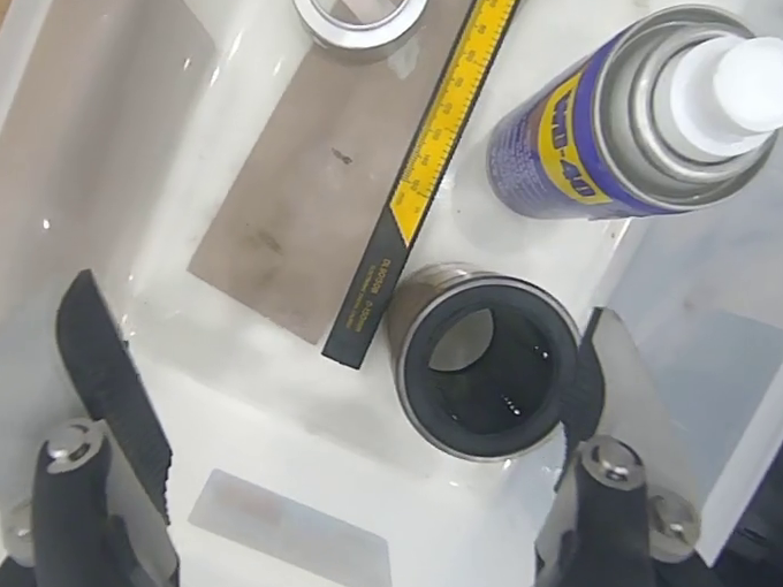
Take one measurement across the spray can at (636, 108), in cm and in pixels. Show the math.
Actual span ≈ 4.1 cm
Opposite edges: (596, 52), (705, 205)
Span in the image = √((705 - 596)² + (205 - 52)²) = 188 px
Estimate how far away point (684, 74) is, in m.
0.105
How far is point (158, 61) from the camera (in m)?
0.170
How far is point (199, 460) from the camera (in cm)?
22.6
